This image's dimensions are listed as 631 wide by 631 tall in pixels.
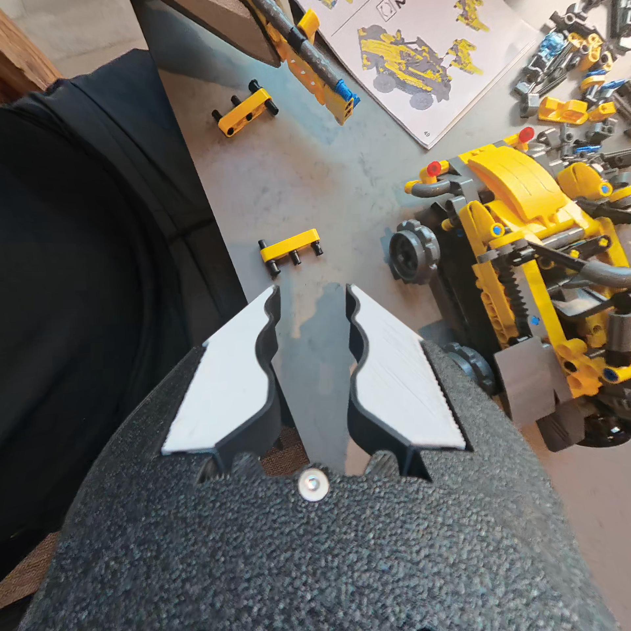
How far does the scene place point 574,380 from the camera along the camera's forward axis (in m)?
0.128

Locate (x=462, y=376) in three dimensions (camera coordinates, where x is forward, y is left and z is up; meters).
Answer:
(0.082, -0.045, -0.019)

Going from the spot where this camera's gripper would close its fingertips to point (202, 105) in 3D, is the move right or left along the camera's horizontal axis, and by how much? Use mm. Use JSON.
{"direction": "left", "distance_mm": 75}

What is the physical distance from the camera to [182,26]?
0.585ft

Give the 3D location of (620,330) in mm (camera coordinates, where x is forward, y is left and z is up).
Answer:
(102, -117, -6)

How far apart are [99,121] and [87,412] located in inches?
11.00

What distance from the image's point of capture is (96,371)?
0.614ft

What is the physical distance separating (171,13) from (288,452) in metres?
0.526

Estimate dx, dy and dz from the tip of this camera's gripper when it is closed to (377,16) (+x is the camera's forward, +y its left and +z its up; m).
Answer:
(0.031, -0.044, 0.194)

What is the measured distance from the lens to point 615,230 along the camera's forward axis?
13.6 centimetres

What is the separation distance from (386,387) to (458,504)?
1.27 inches

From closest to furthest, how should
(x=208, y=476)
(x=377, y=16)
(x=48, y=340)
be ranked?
(x=208, y=476), (x=48, y=340), (x=377, y=16)

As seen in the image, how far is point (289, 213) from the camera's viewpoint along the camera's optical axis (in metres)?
0.179

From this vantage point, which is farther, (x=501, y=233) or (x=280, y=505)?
(x=501, y=233)

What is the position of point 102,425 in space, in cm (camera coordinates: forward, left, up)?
(20.9, 16.9, -8.7)

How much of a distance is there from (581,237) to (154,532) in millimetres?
203

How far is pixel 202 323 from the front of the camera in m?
0.252

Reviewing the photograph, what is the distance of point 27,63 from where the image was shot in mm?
653

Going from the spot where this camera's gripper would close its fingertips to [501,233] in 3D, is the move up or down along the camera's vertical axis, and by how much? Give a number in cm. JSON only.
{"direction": "up", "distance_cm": 2.7}

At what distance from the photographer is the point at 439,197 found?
0.188 m

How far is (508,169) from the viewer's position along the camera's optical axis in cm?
14.4

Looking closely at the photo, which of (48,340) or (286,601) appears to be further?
(48,340)

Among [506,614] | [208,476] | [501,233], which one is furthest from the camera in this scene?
[501,233]

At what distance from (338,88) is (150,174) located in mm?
230

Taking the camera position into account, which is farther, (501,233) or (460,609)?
(501,233)

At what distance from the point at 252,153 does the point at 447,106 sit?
0.142 metres

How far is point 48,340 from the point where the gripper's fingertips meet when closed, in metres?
0.163
